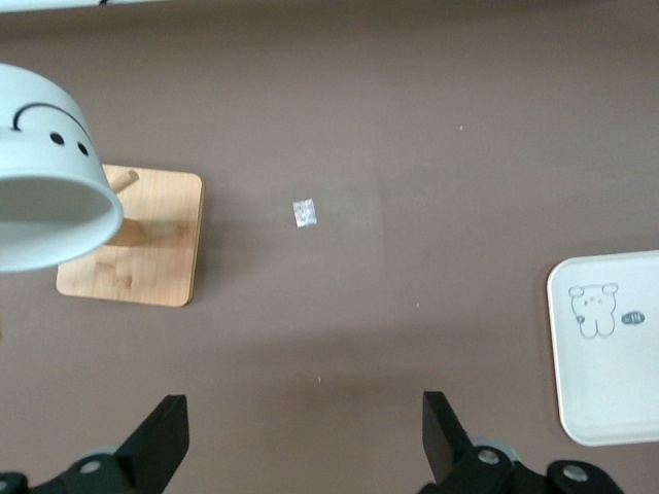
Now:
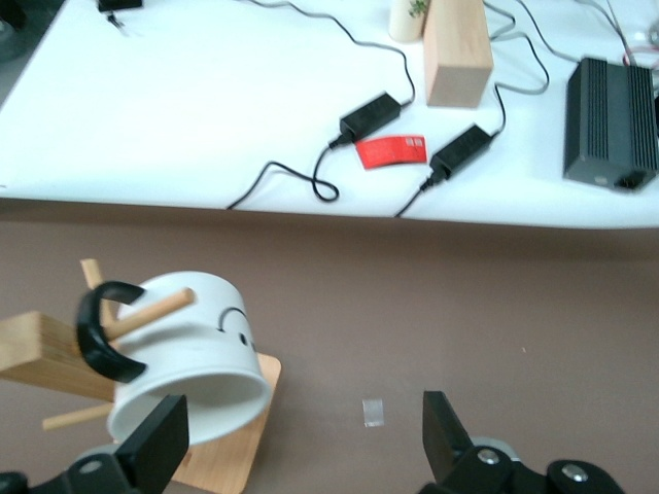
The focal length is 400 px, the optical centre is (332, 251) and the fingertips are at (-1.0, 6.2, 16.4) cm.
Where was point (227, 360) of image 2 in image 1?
[26, 162]
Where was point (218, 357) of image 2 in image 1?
[13, 160]
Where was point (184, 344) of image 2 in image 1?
out of view
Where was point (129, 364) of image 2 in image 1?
out of view
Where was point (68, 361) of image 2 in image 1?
out of view
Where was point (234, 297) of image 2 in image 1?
[45, 92]
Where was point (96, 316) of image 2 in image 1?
out of view
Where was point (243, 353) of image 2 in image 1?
[56, 154]
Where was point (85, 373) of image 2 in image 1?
out of view
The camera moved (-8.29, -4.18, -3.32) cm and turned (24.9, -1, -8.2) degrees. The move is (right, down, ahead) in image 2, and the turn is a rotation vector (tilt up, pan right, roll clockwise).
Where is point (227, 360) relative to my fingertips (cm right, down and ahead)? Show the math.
Match in image 1: (26, 162)
Lens distortion: small
Without the rotation = (26, 162) rotated by (-24.9, 1, 8.2) degrees = (47, 297)
Parallax in x = 47 - 227 = -180 px
Pixels from centre = 47 - 332 = -285 px
Depth = (focal length × move right - pixels from centre × move ahead) / parallax = (400 × (-8.29) - (-285) × (-3.32)) / (-180) = (-3316 - 946.2) / (-180) = -4262.2 / (-180) = 23.7 cm
Right of the camera = (x - centre x) × depth / focal length = (227 - 332) × 23.7 / 400 = -6.2 cm
Down from the camera = (y - centre y) × depth / focal length = (360 - 251) × 23.7 / 400 = 6.5 cm
From the fingertips = (right, down, depth) - fingertips = (-6.2, 6.5, 23.7) - (-1.0, 6.2, 16.4) = (-5.2, 0.3, 7.3) cm
If I closed now, would that point be between the fingertips? no
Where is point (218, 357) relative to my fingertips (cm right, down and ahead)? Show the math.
Match in image 1: (13, 160)
Lens distortion: small
Without the rotation = (13, 160) rotated by (-24.9, 1, 8.2) degrees = (36, 293)
Parallax in x = 36 - 218 = -182 px
Pixels from centre = 36 - 332 = -296 px
Depth = (focal length × move right - pixels from centre × move ahead) / parallax = (400 × (-8.29) - (-296) × (-3.32)) / (-182) = (-3316 - 982.72) / (-182) = -4298.72 / (-182) = 23.6 cm
Right of the camera = (x - centre x) × depth / focal length = (218 - 332) × 23.6 / 400 = -6.7 cm
Down from the camera = (y - centre y) × depth / focal length = (357 - 251) × 23.6 / 400 = 6.3 cm
From the fingertips = (right, down, depth) - fingertips = (-6.7, 6.3, 23.6) - (-1.0, 6.2, 16.4) = (-5.7, 0.1, 7.2) cm
If I closed now, would that point be between the fingertips? no
